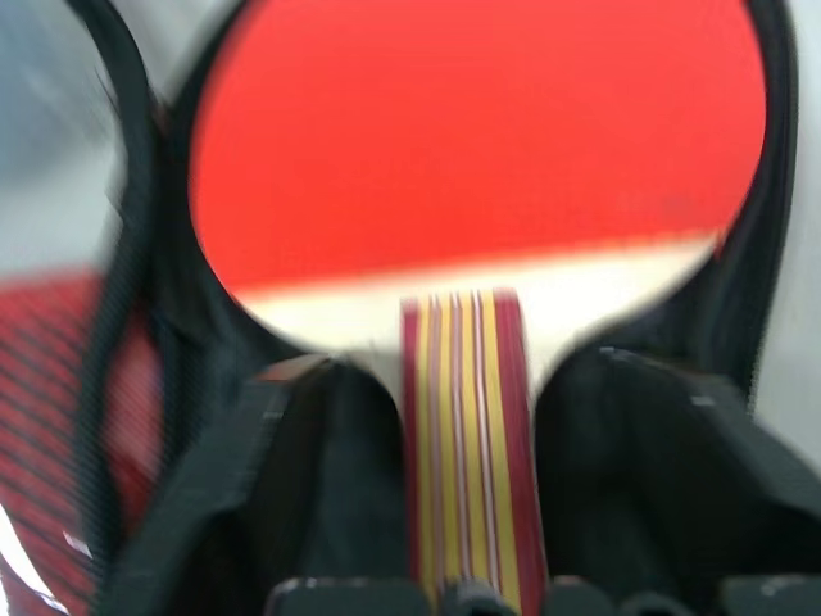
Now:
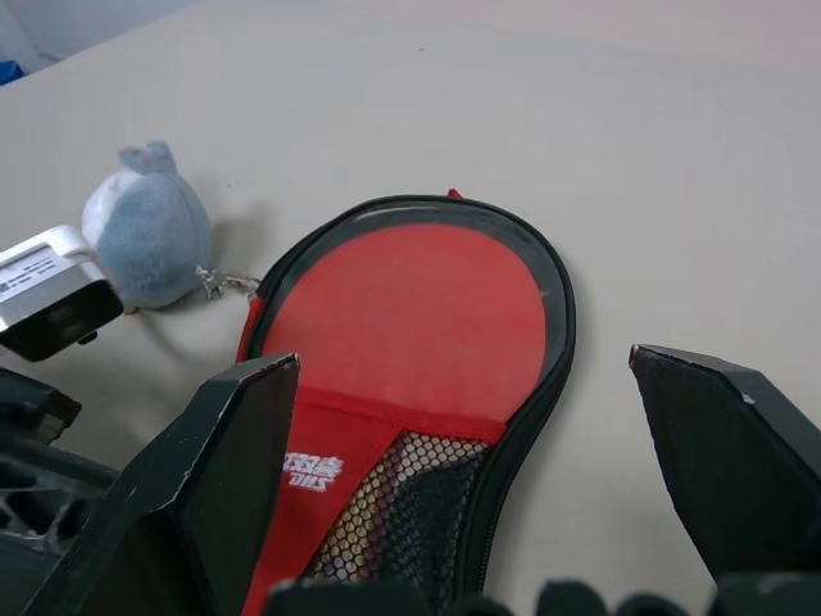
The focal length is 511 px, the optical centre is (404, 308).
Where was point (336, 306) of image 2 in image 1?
[349, 71]
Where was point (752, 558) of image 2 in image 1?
on the gripper
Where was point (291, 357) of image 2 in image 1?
on the gripper
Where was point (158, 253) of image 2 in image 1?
out of view
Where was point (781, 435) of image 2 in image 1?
on the gripper
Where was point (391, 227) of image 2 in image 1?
out of view
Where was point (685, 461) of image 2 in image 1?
on the gripper
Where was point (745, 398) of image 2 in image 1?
on the gripper
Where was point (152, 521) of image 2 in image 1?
on the gripper
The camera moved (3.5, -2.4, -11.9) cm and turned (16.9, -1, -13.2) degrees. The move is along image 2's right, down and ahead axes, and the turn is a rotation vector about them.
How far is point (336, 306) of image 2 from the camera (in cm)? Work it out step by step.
In image 1: (349, 71)
Lens distortion: small
With the camera's turn undone = (349, 71) rotated by (-16.9, 1, 13.2) degrees = (397, 231)
Shift in y = 231 - 306 = -75 px
Pixels from centre = 231 - 308 = -77 px
Depth = (focal length × move down - pixels from centre × move ahead) / shift = (511 × (-2.4) - (-77) × (-11.9)) / (-75) = (-1226.4 - 916.3) / (-75) = -2142.7 / (-75) = 28.6 cm
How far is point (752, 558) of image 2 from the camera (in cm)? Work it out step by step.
In image 1: it moves with the camera, so can't triangulate
Depth ≈ 6.8 cm
